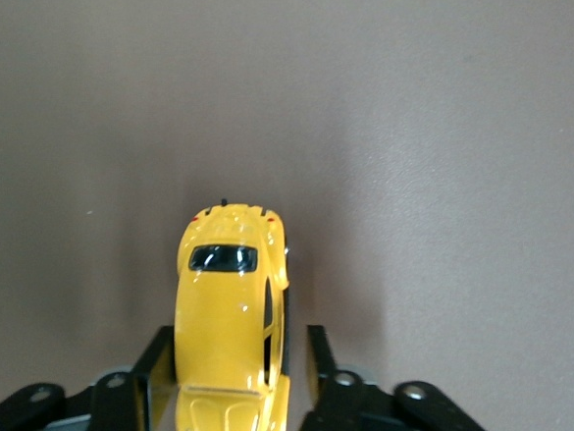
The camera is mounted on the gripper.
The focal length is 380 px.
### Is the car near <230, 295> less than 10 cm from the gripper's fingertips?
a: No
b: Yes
b: Yes

